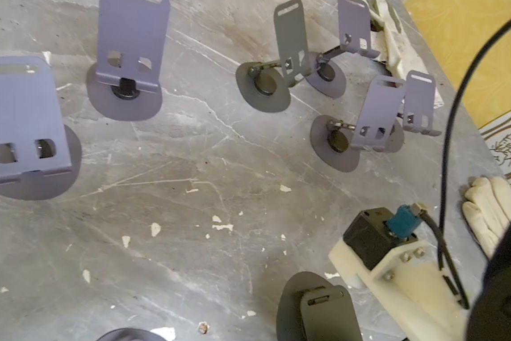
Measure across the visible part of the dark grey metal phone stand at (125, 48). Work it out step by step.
True span ≈ 5.9 cm
Edges: (97, 45), (162, 53)
Span in the image = sqrt((162 - 97)^2 + (53 - 45)^2) = 65 px
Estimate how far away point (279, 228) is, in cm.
34.2
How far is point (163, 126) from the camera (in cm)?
34.0
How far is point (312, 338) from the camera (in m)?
0.233
